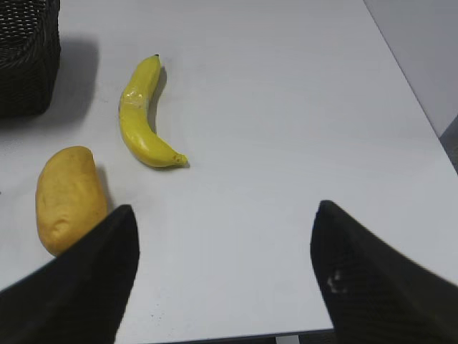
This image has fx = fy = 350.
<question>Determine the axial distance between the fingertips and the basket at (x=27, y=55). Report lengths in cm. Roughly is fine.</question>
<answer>Projected onto the approach axis, the distance from the fingertips to the basket at (x=27, y=55) comes to 28 centimetres.</answer>
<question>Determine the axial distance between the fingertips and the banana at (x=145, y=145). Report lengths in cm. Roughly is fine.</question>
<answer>Projected onto the approach axis, the distance from the fingertips to the banana at (x=145, y=145) comes to 25 centimetres.</answer>
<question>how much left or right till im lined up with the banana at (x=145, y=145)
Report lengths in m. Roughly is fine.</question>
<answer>Laterally, the banana at (x=145, y=145) lies away from the gripper tips by 0.08 metres to the left.</answer>
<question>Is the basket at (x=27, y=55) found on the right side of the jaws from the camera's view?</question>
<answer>no</answer>
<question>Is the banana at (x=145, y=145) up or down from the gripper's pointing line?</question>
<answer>For pointing at the banana at (x=145, y=145), the required vertical shift in the end effector's frame is down.</answer>
